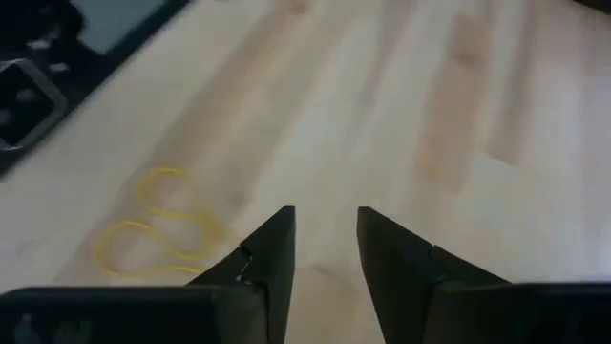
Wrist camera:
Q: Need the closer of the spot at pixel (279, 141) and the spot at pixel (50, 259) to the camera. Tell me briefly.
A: The spot at pixel (50, 259).
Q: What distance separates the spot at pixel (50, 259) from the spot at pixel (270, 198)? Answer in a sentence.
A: My estimate is 12.9cm.
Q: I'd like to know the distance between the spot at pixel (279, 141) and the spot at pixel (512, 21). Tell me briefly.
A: Around 30.6cm, point to point.
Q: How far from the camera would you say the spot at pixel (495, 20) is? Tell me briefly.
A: 33.5cm from the camera.
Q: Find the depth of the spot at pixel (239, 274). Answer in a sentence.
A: That's 6.0cm.
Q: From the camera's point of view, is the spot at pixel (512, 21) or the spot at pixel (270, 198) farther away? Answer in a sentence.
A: It would be the spot at pixel (512, 21).
